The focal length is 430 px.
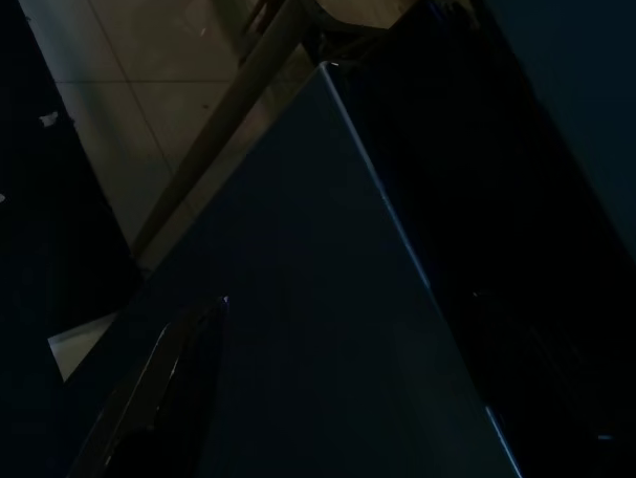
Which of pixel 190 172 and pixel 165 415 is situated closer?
pixel 165 415

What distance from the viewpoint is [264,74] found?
519 millimetres

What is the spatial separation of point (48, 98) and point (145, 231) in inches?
18.93

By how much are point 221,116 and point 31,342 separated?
0.553 meters

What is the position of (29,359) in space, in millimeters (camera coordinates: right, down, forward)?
(-506, 211, 739)

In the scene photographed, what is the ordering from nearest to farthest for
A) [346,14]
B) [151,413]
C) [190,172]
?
[151,413] < [346,14] < [190,172]

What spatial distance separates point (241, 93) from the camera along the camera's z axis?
53.1 centimetres

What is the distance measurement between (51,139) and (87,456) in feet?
3.519

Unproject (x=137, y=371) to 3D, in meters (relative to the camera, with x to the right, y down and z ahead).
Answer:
(-0.033, 0.024, 0.078)

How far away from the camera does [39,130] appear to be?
0.933m

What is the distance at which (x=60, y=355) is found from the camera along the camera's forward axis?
0.768m

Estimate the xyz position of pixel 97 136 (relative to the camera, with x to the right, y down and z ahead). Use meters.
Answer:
(-0.536, -0.249, 1.018)

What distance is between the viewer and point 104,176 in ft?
3.219

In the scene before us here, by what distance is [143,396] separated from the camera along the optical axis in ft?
0.229

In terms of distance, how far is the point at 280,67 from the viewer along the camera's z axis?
0.524 m

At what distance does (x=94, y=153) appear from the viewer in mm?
993

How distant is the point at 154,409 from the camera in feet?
0.222

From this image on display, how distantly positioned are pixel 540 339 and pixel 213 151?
0.567m

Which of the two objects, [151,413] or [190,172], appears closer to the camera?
[151,413]

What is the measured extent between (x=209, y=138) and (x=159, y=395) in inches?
21.59

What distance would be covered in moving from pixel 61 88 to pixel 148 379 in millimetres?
1190

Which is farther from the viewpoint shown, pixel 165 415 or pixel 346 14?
pixel 346 14

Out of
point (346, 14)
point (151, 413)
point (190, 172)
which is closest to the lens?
point (151, 413)
